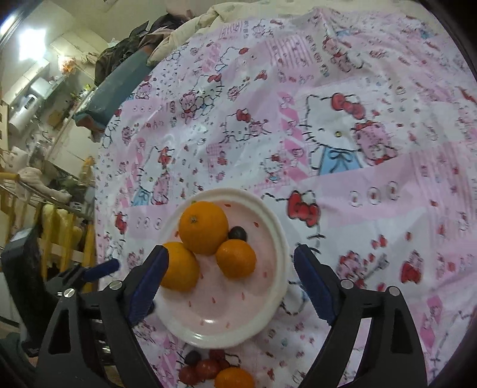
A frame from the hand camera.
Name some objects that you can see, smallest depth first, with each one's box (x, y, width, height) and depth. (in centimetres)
1. orange fruit: [216, 239, 40, 40]; 17.5 cm
2. white plate: [155, 188, 136, 161]; 18.8 cm
3. orange fruit: [160, 242, 40, 50]; 19.5 cm
4. orange fruit: [178, 201, 51, 54]; 19.8 cm
5. dark blueberry: [228, 226, 19, 15]; 21.2 cm

